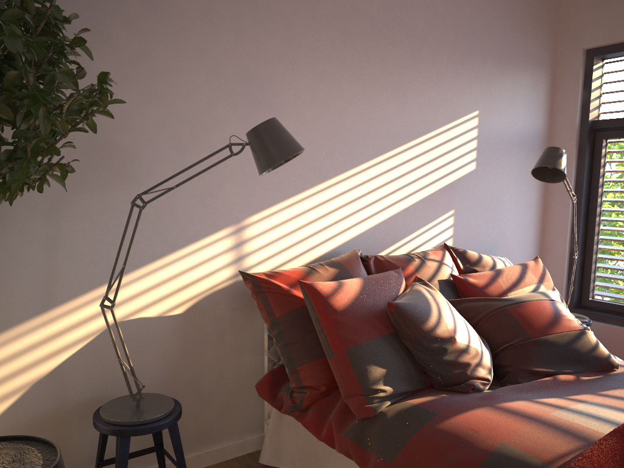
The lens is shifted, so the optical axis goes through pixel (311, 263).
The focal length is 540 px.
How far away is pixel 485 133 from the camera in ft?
11.8

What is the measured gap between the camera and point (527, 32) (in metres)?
3.73

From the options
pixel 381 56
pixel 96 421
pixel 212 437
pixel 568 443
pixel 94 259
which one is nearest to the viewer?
pixel 568 443

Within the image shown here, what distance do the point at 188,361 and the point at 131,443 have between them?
43cm

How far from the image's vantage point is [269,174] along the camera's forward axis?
266 cm

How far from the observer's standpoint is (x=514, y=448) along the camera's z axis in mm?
1771

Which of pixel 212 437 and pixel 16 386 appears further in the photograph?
pixel 212 437

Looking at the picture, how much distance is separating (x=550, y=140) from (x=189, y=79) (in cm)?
288

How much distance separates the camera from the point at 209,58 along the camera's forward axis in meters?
2.41

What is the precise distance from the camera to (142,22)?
2.22 meters

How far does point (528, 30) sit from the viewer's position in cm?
374

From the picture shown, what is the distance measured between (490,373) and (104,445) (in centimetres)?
165

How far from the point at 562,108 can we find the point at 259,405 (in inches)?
121

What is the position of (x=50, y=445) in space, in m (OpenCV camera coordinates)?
(-0.84, 0.58, 1.73)

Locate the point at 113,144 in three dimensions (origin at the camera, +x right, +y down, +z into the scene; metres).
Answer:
(-0.81, -0.49, 2.21)

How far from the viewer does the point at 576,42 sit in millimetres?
3858

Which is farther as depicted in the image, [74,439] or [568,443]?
[74,439]

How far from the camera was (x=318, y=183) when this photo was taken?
2.84 meters

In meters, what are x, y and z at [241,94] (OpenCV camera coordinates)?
(-0.33, -0.79, 2.52)

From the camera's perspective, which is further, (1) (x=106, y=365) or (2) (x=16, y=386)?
(1) (x=106, y=365)

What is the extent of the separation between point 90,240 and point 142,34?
0.88m

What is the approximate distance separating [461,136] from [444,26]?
26.4 inches

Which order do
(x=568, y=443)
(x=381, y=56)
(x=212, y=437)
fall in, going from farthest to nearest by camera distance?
(x=381, y=56) → (x=212, y=437) → (x=568, y=443)
